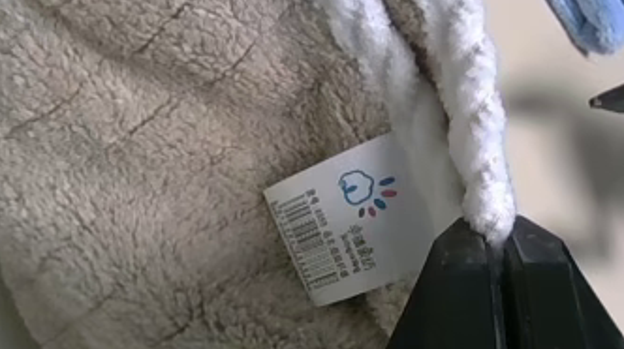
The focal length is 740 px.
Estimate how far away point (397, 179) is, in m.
0.121
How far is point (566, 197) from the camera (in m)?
0.429
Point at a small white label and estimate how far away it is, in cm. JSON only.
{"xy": [346, 231], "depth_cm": 12.6}
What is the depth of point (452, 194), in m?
0.116
